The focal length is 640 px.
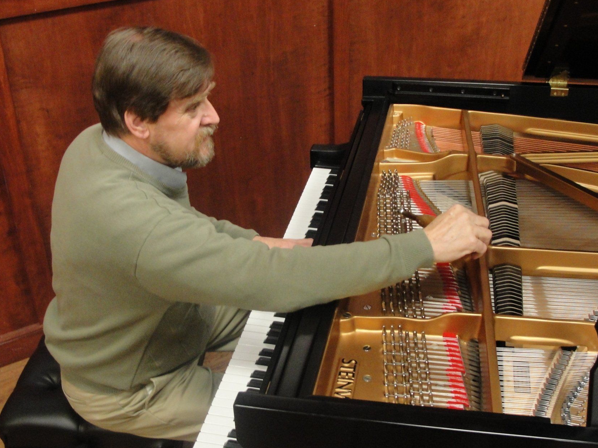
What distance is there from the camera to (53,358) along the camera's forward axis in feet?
6.74

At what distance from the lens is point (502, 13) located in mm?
3491

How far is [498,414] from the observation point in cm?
122

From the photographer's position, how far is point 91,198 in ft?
5.15

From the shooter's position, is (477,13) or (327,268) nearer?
(327,268)

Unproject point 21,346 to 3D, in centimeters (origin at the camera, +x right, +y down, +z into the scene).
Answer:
(-136, 60, 315)

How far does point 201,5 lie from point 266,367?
194 centimetres

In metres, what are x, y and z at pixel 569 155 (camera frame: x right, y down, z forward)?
(1.02, -0.26, 2.41)

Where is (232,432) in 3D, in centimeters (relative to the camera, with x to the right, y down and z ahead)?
(-16, 49, 151)

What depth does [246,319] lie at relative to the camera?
2.28 m

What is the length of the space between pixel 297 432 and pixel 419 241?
59 centimetres

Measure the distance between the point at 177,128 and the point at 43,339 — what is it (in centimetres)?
100

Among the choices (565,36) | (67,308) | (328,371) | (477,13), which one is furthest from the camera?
(477,13)

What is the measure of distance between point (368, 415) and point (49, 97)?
217cm

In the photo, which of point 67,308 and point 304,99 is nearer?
point 67,308

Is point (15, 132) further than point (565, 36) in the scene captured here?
Yes

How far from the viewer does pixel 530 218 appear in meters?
2.16

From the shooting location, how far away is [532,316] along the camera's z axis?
1662 mm

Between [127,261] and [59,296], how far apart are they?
1.35 ft

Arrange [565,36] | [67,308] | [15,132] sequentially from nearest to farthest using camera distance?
[67,308] → [565,36] → [15,132]

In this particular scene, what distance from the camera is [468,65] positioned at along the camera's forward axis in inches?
143

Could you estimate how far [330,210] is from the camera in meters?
1.90

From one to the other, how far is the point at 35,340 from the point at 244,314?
4.45 feet
